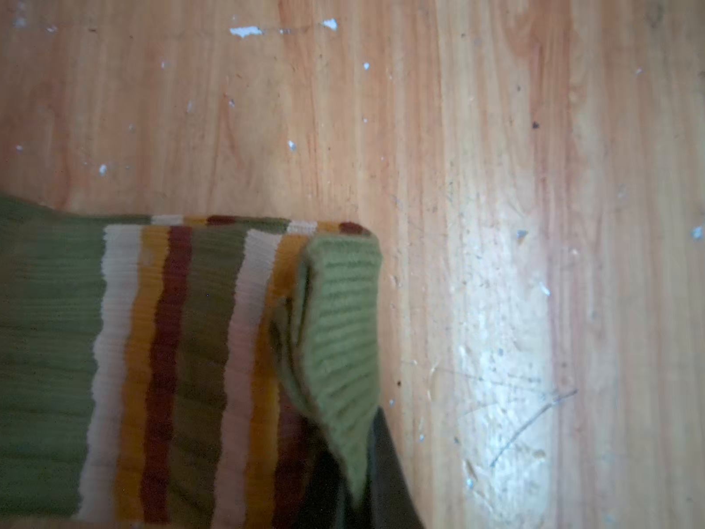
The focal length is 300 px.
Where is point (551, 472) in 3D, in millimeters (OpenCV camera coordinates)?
(65, 63, 98)

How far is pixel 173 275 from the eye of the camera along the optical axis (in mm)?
106

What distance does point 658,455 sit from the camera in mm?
97

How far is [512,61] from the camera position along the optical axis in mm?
107

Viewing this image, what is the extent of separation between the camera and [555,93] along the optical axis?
10.5 centimetres

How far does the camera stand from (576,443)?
9.8 cm

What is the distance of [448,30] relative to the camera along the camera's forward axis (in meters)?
0.109

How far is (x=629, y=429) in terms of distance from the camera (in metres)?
0.098

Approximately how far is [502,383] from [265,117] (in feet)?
0.403

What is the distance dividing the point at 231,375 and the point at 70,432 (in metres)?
0.059

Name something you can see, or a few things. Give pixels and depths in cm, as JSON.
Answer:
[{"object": "olive-green sock", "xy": [16, 343], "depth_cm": 10.6}]

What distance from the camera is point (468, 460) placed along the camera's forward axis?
0.100 metres

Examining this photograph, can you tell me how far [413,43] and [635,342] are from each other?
0.125m

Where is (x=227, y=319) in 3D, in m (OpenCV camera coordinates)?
(-0.043, 0.018, 0.104)

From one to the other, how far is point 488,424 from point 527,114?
0.336 feet
